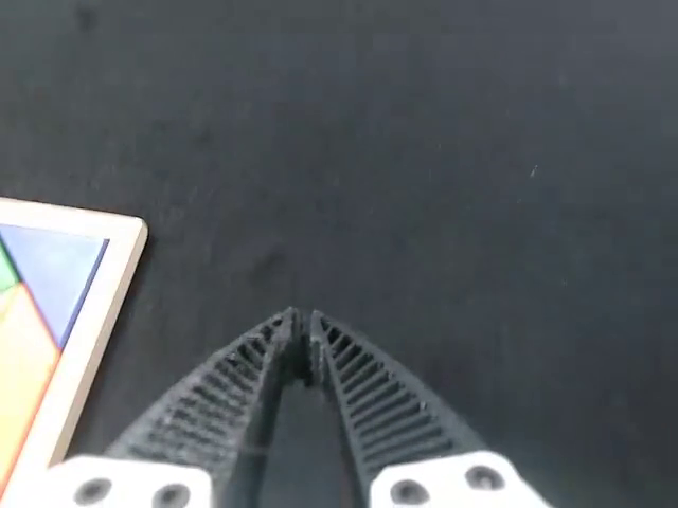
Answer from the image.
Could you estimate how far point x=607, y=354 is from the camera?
18.7 cm
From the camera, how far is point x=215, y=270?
19.3 cm
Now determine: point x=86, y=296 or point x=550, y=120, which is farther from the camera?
point x=550, y=120
